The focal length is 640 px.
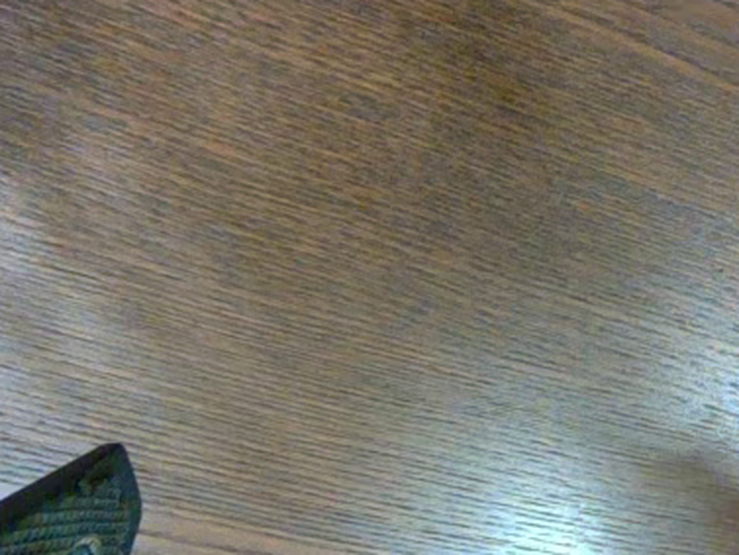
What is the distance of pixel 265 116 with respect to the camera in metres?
0.129

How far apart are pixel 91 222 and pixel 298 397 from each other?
0.193 ft

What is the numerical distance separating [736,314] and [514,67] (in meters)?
0.076

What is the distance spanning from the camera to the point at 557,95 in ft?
0.398

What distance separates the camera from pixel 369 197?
0.133 meters

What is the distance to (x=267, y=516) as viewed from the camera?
0.168 m

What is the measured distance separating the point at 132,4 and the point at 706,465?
16.4cm

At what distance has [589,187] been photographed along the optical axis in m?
0.128

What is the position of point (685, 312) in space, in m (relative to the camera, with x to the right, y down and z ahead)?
(0.072, 0.008, 0.136)

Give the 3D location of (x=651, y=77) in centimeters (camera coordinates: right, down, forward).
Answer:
(5.6, -4.0, 11.8)

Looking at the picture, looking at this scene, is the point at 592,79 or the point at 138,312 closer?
the point at 592,79

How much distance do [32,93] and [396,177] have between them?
73 mm

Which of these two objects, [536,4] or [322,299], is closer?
[536,4]

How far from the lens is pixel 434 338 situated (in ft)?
0.474

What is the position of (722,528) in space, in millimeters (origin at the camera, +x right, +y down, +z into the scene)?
(93, 66, 159)

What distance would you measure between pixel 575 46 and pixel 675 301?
0.061m

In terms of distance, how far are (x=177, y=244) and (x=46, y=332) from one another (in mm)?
38

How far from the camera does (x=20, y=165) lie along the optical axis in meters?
0.138

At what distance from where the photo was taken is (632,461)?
0.501ft

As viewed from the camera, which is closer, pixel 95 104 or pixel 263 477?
pixel 95 104

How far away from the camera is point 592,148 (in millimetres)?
125
